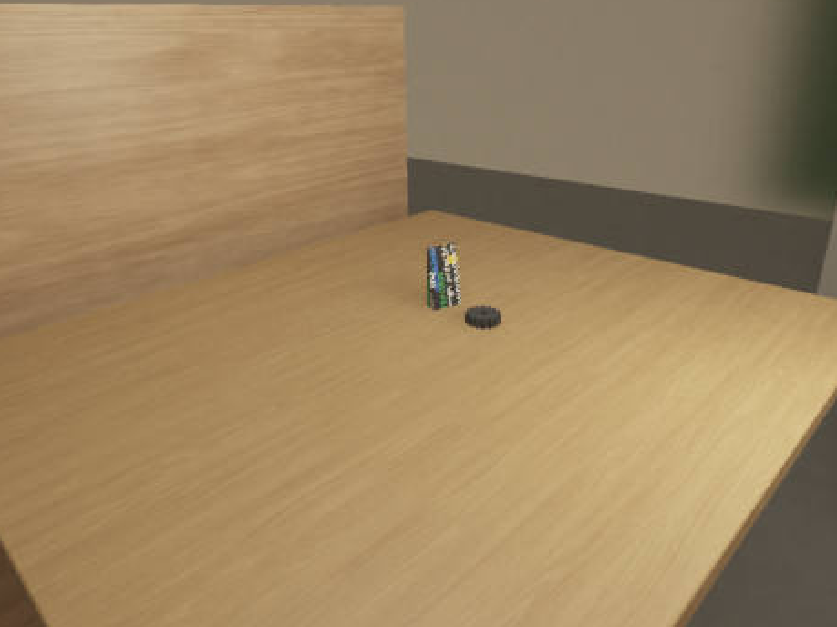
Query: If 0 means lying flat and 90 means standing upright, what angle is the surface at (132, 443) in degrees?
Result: 0°.
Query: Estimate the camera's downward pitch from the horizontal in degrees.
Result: 24°.
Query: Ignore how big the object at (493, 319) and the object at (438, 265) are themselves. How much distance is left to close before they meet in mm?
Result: 49 millimetres.
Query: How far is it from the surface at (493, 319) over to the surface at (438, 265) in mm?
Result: 129 millimetres.
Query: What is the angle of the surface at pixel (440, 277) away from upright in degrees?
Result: 11°.
